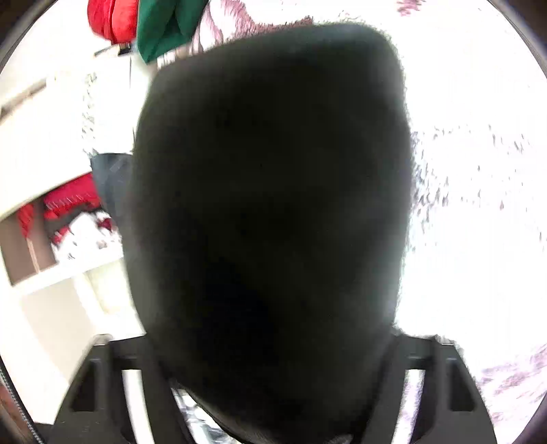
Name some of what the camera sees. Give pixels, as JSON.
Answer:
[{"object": "jacket", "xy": [270, 211]}]

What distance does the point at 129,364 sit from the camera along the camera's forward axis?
2.15 inches
